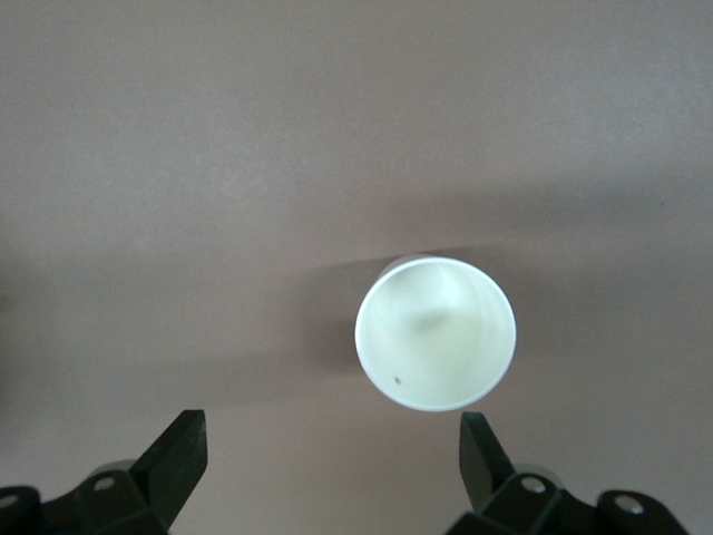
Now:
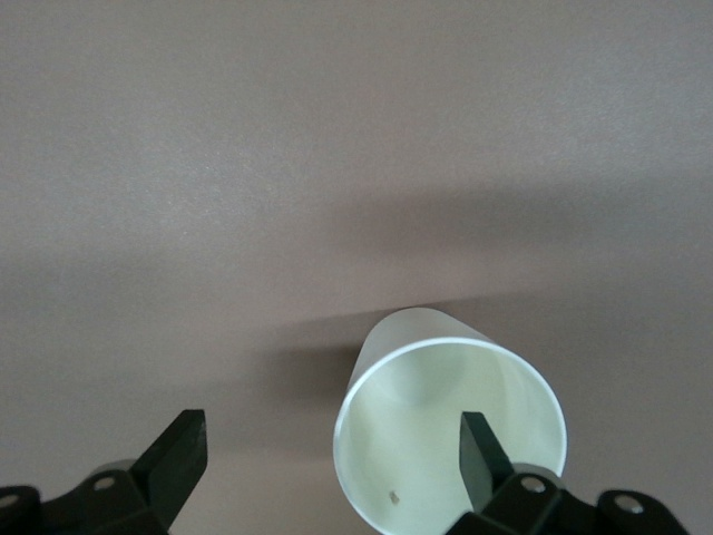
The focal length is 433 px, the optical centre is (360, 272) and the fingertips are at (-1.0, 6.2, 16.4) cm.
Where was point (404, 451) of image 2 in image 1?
[405, 360]
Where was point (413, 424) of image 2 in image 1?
[412, 344]
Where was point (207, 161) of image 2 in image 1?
[258, 143]
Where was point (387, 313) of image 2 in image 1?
[395, 258]
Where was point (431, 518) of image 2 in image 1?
[423, 394]
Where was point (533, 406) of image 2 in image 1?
[496, 317]
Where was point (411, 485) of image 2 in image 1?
[410, 375]
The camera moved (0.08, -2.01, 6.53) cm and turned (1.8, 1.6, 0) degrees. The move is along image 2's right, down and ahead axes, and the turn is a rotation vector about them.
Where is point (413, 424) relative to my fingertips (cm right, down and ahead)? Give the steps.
In image 1: (412, 344)
Lens distortion: small
Without the rotation = (412, 344) rotated by (-1.8, -1.6, 0) degrees = (400, 358)
Parallax in y = 358 - 424 = -66 px
Pixels from centre = 358 - 272 = 86 px
Depth = (focal length * move down - pixels from centre * move ahead) / parallax = (433 * (-2.01) - 86 * 6.53) / (-66) = (-870.33 - 561.58) / (-66) = -1431.91 / (-66) = 21.7 cm
Right of the camera = (x - centre x) * depth / focal length = (413 - 360) * 21.7 / 433 = 2.7 cm
Down from the camera = (y - centre y) * depth / focal length = (424 - 272) * 21.7 / 433 = 7.6 cm
Offset = (right, down, depth) - fingertips = (2.7, 7.6, 21.7) - (-1.0, 6.2, 16.4) = (3.7, 1.4, 5.3) cm
Between the fingers? no
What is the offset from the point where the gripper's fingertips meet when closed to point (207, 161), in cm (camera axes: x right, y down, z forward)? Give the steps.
In image 1: (258, 143)
Lens distortion: small
Without the rotation = (258, 143) rotated by (-1.8, -1.6, 0) degrees = (246, 157)
Parallax in x = 246 - 207 = 39 px
Pixels from centre = 246 - 360 = -114 px
Depth = (focal length * move right - pixels from centre * move ahead) / parallax = (433 * 0.08 - (-114) * 6.53) / 39 = (34.64 - (-744.42)) / 39 = 779.06 / 39 = 20.0 cm
Right of the camera = (x - centre x) * depth / focal length = (207 - 360) * 20.0 / 433 = -7.1 cm
Down from the camera = (y - centre y) * depth / focal length = (161 - 272) * 20.0 / 433 = -5.1 cm
Offset = (right, down, depth) - fingertips = (-7.1, -5.1, 20.0) - (-1.0, 6.2, 16.4) = (-6.1, -11.3, 3.6) cm
Between the fingers? no
